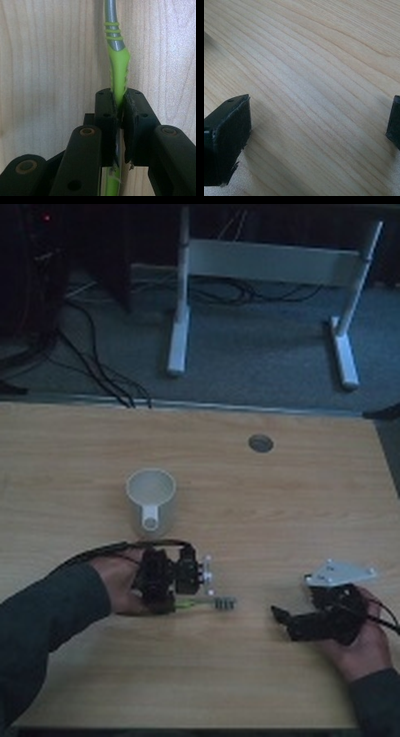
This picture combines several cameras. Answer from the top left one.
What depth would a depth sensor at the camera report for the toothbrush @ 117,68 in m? 0.086 m
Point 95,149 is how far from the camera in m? 0.064 m
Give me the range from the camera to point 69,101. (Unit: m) 0.121 m
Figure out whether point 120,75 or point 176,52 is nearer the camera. point 120,75
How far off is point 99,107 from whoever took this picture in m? 0.085 m
